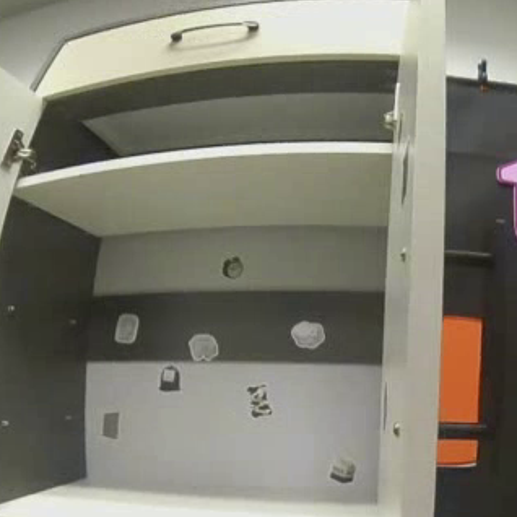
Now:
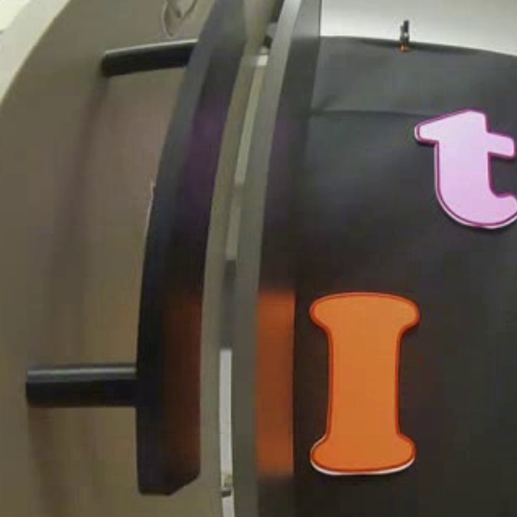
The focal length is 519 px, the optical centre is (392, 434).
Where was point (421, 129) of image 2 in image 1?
[502, 171]
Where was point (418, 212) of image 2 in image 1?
[499, 246]
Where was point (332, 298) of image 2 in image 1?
hidden
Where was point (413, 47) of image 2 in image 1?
[491, 87]
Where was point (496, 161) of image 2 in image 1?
out of view
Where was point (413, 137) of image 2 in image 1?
[495, 178]
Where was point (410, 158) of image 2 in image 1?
[491, 197]
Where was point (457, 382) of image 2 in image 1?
out of view
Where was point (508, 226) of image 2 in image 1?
out of view
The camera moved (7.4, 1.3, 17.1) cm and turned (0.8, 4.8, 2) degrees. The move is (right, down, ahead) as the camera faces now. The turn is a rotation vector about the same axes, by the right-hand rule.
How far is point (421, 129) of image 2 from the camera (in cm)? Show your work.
In image 1: (502, 171)
Lens distortion: too large to triangulate
Depth by eye ≈ 82.7 cm
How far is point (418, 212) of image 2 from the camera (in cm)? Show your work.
In image 1: (499, 246)
Lens distortion: too large to triangulate
Depth by eye ≈ 83.8 cm
